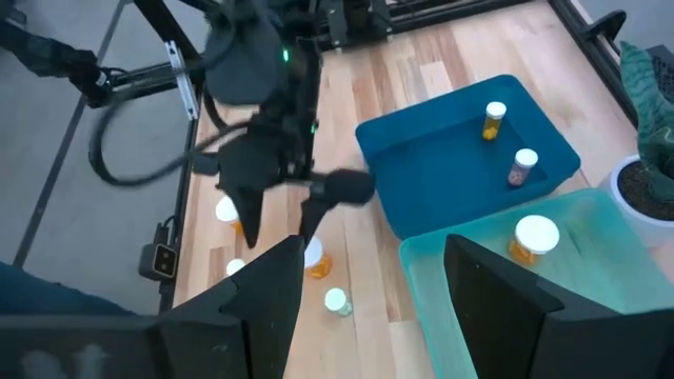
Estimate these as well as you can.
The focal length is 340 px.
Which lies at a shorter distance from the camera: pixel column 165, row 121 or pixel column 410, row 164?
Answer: pixel column 410, row 164
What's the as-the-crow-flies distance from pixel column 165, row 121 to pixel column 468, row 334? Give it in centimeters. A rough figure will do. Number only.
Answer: 231
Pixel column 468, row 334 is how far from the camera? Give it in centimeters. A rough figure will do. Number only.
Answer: 9
